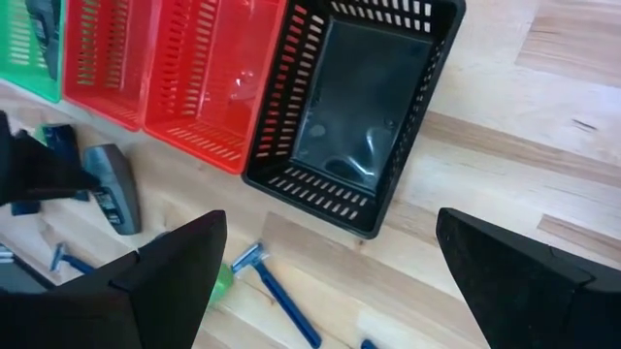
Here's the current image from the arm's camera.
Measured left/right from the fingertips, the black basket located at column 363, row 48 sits 3.2cm right.
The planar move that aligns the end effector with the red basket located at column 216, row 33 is 9.7cm left and 7.5cm up.
